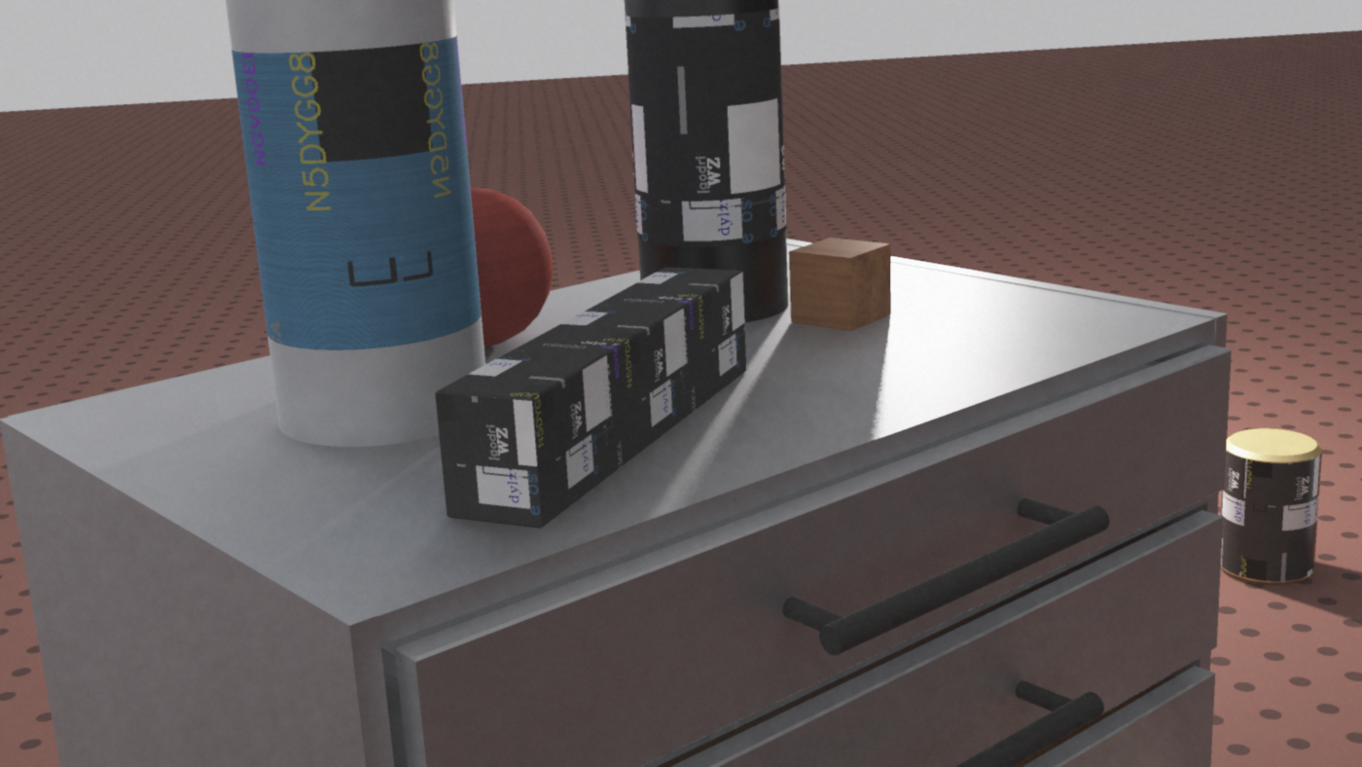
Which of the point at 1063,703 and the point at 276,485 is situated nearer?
the point at 276,485

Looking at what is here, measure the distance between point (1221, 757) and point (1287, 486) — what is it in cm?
30.1

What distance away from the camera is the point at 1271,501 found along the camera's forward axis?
1.271 meters

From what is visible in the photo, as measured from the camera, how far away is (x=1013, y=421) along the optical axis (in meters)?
0.671

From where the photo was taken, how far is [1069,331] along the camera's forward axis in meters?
0.758

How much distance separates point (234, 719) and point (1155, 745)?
1.458 ft

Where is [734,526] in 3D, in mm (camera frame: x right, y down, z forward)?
(19, 51, 574)

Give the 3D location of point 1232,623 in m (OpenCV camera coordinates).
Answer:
(0.420, 0.183, 1.232)

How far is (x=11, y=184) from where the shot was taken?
3744mm

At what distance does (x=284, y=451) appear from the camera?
0.644 meters

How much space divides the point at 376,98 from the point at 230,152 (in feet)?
12.018

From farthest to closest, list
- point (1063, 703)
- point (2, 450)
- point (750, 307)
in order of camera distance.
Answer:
1. point (2, 450)
2. point (750, 307)
3. point (1063, 703)

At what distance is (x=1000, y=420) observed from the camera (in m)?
0.864

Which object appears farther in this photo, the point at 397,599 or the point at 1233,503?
the point at 1233,503

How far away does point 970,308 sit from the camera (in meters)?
0.810

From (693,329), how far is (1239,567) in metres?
0.799

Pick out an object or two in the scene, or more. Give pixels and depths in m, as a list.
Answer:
- can (1271, 506): 1.272 m
- box (588, 395): 0.574 m

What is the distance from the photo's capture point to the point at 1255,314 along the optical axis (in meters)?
2.092
